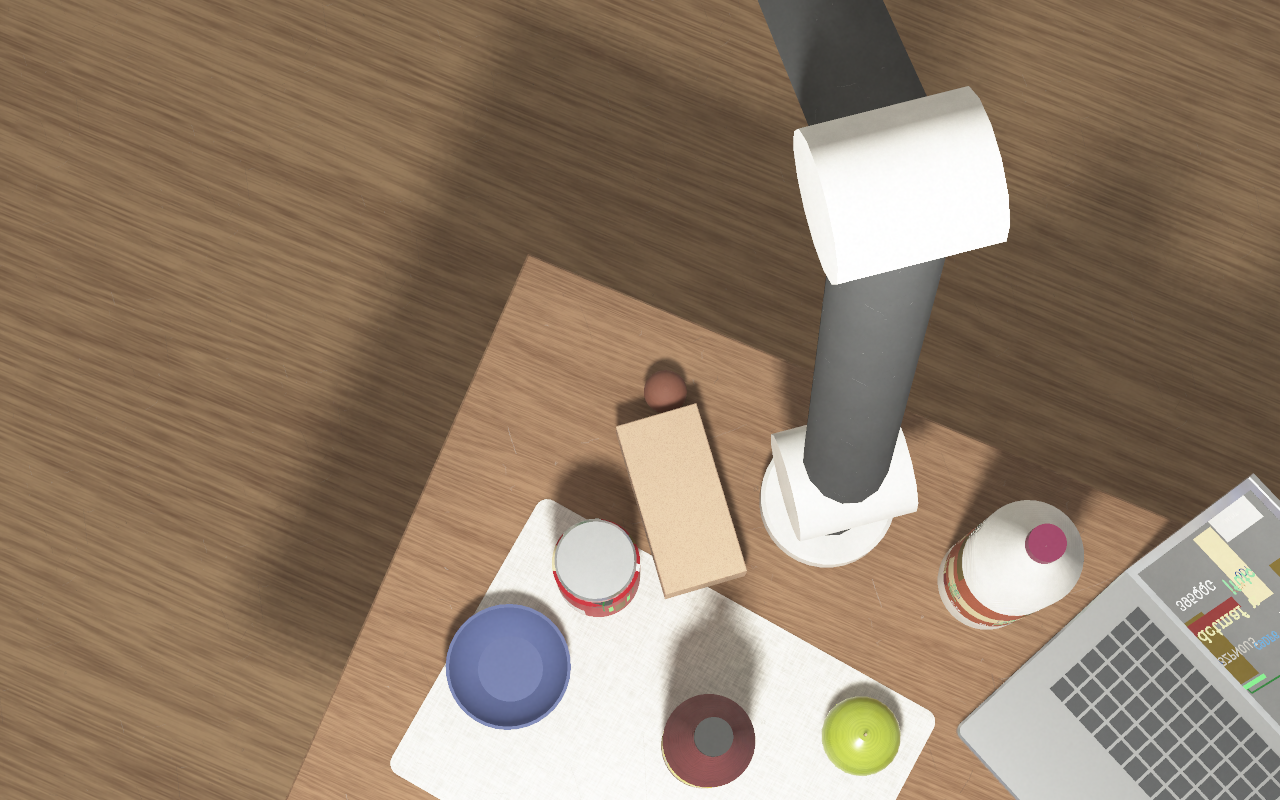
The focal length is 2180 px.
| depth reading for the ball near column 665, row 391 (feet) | 6.5 |
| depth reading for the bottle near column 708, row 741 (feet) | 5.5 |
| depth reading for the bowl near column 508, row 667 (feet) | 6.5 |
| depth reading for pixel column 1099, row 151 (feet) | 9.5 |
